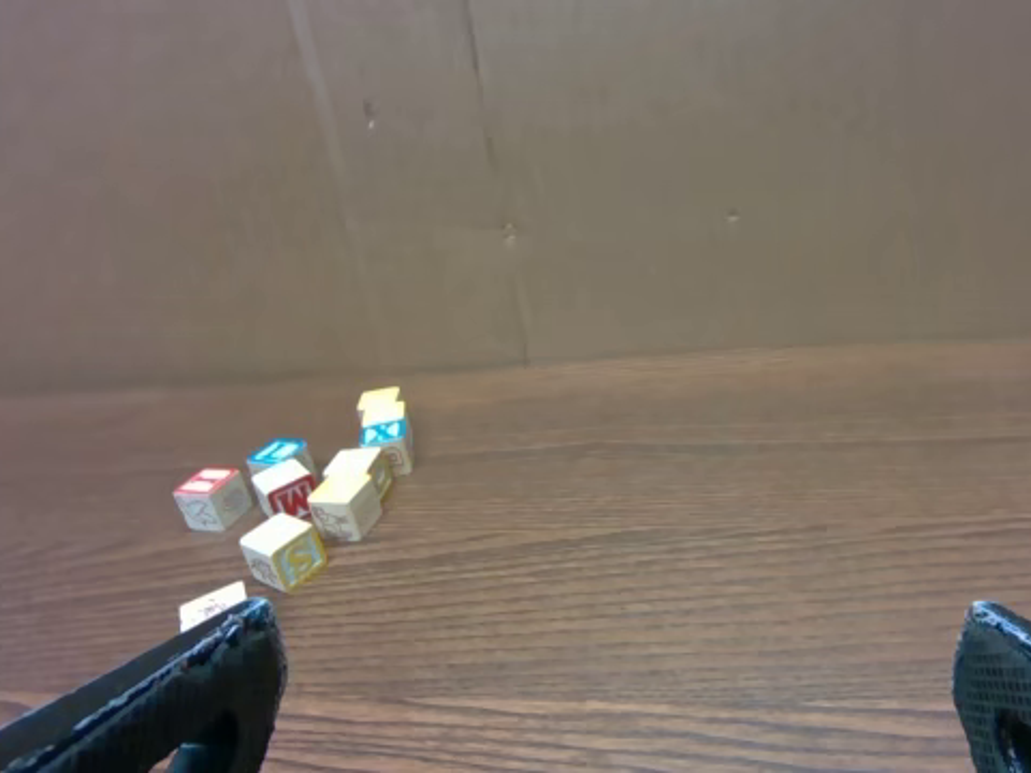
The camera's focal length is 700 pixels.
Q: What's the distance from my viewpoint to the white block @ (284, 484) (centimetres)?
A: 44.5 cm.
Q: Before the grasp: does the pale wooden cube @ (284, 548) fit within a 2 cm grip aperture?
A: No.
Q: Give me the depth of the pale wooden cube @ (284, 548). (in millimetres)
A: 388 mm.
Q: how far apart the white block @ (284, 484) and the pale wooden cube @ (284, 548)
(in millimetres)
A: 69 mm.
